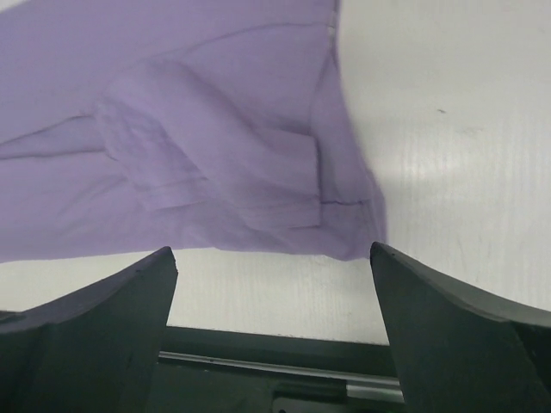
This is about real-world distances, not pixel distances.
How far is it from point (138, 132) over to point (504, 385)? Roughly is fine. 30 cm
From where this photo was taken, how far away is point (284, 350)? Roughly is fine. 29 cm
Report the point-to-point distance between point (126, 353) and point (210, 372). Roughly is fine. 23 cm
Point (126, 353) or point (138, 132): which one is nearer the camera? Point (126, 353)
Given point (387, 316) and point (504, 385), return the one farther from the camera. Point (387, 316)
